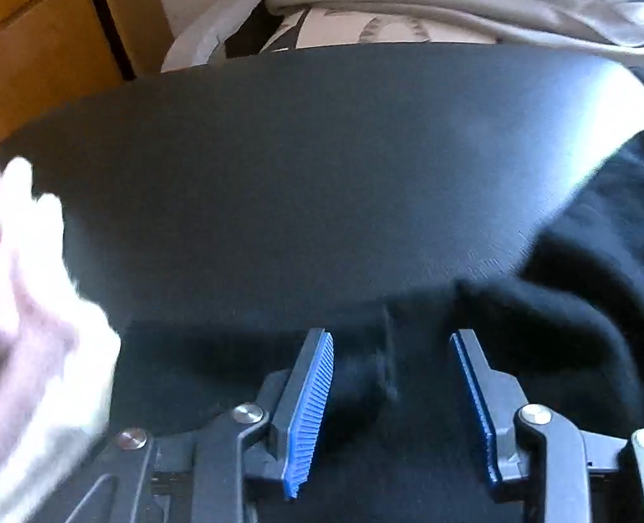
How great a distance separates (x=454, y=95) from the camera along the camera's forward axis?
27.0 cm

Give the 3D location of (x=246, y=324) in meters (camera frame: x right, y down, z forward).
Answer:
(-0.038, 0.031, 0.189)

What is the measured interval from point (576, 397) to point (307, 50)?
37.7 centimetres

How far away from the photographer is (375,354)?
16.7 cm

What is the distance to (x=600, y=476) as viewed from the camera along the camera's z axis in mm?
57

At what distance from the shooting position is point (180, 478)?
70 millimetres

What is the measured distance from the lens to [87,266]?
24.0cm

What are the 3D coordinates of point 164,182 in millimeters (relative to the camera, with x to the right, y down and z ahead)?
(-119, -56, 272)

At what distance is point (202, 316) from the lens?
0.199 metres

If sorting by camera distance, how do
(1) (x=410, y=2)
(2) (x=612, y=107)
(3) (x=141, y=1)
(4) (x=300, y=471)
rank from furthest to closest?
(3) (x=141, y=1)
(1) (x=410, y=2)
(2) (x=612, y=107)
(4) (x=300, y=471)

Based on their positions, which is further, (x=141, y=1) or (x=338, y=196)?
(x=141, y=1)

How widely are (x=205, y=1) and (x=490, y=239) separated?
51.45 inches

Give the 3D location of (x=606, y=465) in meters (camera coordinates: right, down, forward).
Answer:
(0.055, 0.044, 0.056)

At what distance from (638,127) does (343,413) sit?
0.294 meters

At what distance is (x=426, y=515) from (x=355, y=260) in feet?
0.413

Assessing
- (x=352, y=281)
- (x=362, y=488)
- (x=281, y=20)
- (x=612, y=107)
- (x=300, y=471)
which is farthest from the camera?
(x=281, y=20)

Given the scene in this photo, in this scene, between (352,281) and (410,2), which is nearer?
(352,281)

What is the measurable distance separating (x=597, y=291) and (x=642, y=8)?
78.0cm

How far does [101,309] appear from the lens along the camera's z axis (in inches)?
8.43

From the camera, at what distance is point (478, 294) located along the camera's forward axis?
0.165 m

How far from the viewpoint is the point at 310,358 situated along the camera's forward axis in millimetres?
103

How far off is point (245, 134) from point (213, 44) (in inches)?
14.09

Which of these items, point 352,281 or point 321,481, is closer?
point 321,481
